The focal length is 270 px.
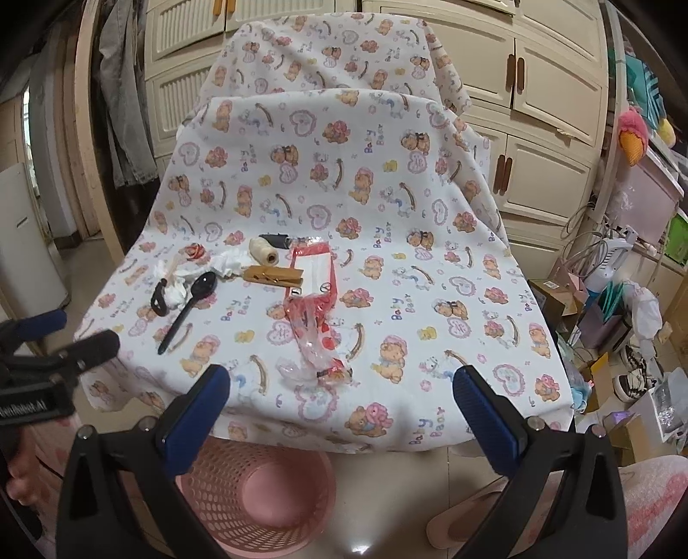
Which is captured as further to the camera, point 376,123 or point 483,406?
point 376,123

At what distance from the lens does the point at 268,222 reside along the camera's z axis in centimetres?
35.2

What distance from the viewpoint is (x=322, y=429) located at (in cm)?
17.6

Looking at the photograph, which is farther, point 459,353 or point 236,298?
point 236,298

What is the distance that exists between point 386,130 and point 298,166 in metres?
0.119

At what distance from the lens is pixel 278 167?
308 mm

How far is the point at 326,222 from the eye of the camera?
0.347 meters

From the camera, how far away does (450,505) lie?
385mm

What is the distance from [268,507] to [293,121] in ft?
2.241

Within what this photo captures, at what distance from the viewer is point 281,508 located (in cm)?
40.2

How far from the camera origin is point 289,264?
31.0 centimetres

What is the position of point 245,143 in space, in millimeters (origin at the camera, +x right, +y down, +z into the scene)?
(-126, -190, 288)

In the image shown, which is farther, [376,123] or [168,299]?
[376,123]

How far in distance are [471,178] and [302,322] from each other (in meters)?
0.277

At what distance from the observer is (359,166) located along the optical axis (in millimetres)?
302

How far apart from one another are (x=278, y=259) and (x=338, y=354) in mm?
149

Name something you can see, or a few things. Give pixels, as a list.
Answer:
- crinkled red-and-clear plastic wrapper (312,310)

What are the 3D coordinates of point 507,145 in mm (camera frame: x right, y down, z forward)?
(416, -365, 494)
